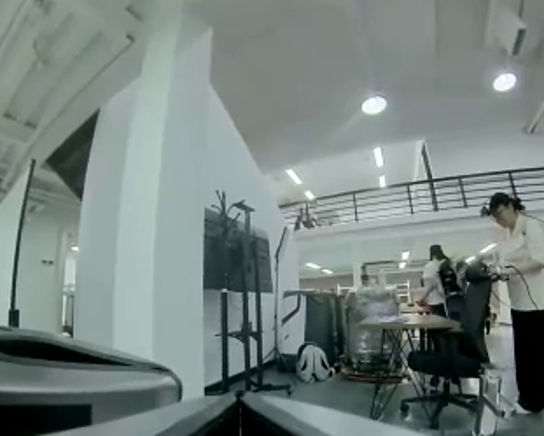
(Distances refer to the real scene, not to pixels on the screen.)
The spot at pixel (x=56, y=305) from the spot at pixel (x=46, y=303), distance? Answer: 0.17 m
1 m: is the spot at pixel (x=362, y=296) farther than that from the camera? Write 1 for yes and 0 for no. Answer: 1
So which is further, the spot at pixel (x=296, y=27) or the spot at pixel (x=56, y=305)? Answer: the spot at pixel (x=296, y=27)
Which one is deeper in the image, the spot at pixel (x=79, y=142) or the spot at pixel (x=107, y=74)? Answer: the spot at pixel (x=79, y=142)
